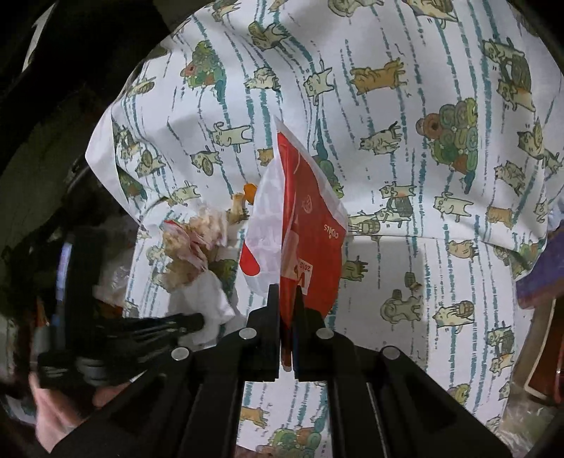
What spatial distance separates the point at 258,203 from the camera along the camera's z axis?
0.356 ft

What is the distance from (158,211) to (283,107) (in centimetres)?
25.2

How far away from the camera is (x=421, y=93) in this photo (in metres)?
0.11

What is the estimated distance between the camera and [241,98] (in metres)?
0.20

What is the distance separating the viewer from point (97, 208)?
384 mm

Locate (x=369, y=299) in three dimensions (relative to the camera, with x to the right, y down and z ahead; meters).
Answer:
(0.090, 0.066, 0.202)

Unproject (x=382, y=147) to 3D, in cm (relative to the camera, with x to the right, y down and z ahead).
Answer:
(9.5, -8.2, 17.4)

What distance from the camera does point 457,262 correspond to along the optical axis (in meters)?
0.18

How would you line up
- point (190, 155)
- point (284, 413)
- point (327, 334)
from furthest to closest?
point (190, 155), point (284, 413), point (327, 334)

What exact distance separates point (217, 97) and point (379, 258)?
0.843 ft

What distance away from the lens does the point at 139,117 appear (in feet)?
0.72

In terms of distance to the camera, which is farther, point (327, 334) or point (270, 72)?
point (270, 72)

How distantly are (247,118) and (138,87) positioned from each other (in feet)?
0.61

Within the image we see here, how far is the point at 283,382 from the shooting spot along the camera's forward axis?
0.18m

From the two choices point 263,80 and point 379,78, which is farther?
point 263,80

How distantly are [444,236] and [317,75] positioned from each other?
216 millimetres

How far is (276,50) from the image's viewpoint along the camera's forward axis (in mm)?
151

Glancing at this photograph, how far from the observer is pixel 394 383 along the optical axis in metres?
0.05

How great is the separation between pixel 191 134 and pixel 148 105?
8.7 centimetres

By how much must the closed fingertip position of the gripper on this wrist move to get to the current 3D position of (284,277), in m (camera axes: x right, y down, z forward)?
(0.000, -0.017, -0.033)

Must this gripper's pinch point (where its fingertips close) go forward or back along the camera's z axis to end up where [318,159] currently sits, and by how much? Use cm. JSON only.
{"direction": "forward", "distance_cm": 7.2}

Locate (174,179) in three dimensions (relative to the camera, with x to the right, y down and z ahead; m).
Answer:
(-0.163, -0.084, 0.294)

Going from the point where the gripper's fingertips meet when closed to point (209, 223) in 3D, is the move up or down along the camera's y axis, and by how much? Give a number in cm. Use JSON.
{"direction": "up", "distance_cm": 5.0}

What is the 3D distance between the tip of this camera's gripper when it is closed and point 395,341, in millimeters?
137

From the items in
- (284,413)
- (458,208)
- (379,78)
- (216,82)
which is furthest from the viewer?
(216,82)

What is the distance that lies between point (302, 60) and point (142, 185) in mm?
280

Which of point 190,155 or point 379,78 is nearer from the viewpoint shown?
point 379,78
